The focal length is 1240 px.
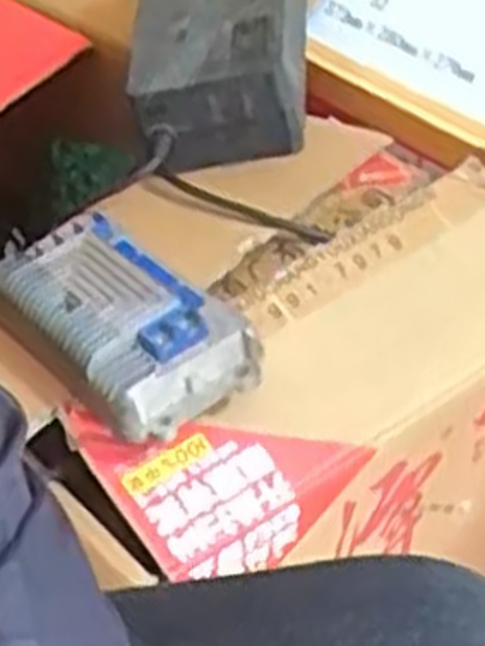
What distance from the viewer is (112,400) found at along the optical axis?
0.630 meters

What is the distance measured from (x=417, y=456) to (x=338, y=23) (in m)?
0.360

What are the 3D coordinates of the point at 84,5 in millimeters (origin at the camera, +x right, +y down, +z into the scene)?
(-118, -235, 940)

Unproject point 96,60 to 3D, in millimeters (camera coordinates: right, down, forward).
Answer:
(-113, -201, 969)

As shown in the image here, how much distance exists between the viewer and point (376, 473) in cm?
69.7

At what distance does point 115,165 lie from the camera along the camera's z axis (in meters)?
0.979

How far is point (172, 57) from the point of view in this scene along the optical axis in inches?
31.38

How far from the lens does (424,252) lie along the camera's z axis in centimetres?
73.4

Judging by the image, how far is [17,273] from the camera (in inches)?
27.45

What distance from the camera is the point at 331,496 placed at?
67.6cm

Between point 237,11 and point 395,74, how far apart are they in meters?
0.147

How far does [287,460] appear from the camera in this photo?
0.663m

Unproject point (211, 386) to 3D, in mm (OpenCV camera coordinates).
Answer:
(-16, 33, 646)

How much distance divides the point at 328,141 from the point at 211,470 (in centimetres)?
28.7

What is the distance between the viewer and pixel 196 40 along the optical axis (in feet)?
2.606

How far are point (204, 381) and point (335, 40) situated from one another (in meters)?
0.379

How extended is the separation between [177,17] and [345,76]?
146 mm
